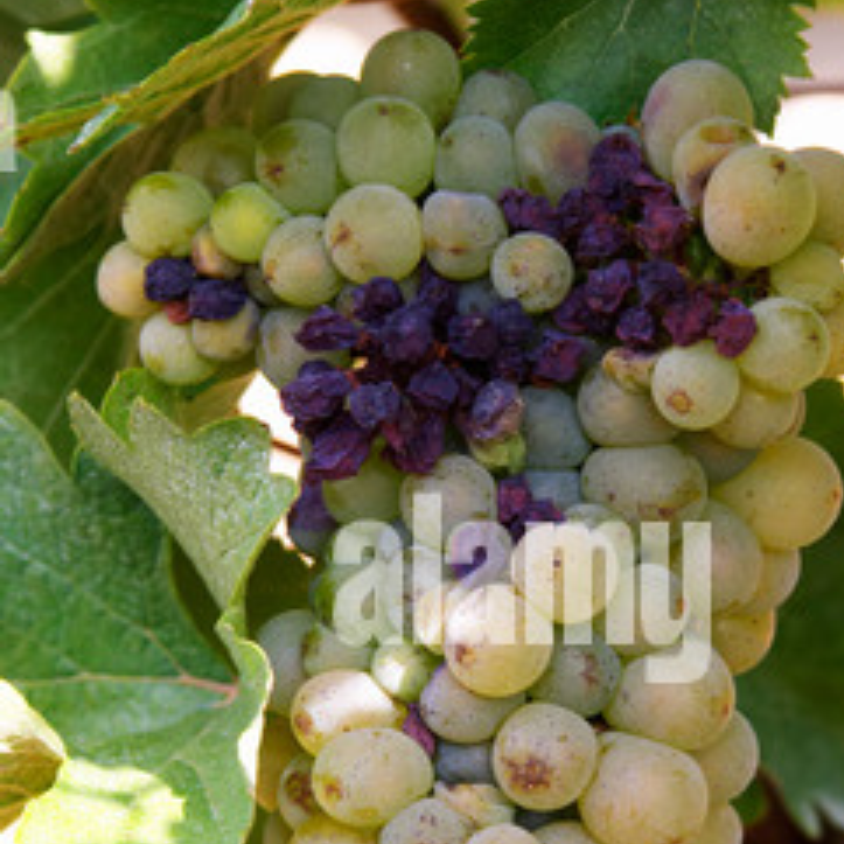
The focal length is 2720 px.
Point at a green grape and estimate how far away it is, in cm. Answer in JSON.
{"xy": [786, 495], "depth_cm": 40.6}
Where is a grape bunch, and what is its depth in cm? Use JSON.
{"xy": [499, 579], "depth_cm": 38.5}
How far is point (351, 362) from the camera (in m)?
0.407
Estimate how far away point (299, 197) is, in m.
0.413
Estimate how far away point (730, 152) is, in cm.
39.2
